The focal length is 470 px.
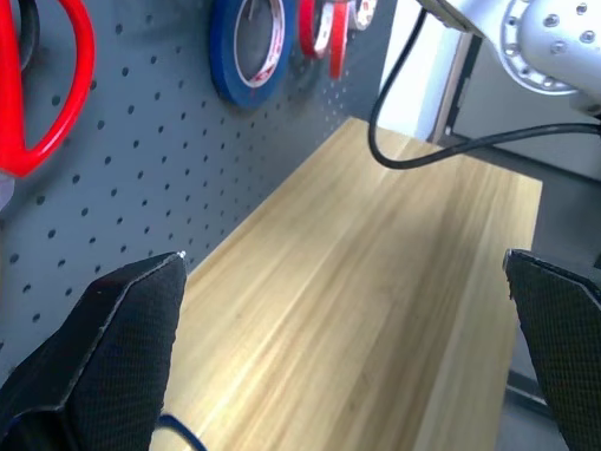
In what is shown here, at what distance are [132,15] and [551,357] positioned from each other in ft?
0.83

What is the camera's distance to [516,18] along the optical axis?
21.3cm

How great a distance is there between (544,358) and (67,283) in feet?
0.89

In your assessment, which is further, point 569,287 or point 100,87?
point 100,87

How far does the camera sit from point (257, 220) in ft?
1.61

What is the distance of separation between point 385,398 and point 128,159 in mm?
252

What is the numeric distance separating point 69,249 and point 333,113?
430mm

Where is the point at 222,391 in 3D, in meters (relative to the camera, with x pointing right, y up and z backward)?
(-0.058, -0.124, -0.343)

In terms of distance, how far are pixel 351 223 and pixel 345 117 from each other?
0.23m

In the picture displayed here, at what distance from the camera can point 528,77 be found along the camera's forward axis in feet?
0.73

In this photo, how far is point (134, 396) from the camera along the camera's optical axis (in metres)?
0.07

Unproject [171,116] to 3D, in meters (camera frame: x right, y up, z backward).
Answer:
(-0.087, 0.073, -0.312)

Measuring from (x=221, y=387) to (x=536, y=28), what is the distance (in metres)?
0.30

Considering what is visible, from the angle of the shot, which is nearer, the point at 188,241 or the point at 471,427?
the point at 471,427

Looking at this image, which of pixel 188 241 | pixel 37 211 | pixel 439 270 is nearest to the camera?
pixel 37 211

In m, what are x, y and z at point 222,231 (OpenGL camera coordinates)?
(-0.076, -0.007, -0.454)

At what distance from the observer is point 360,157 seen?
61.0 centimetres

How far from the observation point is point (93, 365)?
0.06 m

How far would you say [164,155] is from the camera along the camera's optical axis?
1.054ft

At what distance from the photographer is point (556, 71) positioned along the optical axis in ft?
0.71

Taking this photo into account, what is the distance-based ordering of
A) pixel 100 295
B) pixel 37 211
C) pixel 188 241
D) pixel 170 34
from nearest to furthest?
1. pixel 100 295
2. pixel 37 211
3. pixel 170 34
4. pixel 188 241

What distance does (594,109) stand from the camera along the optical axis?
0.23 m
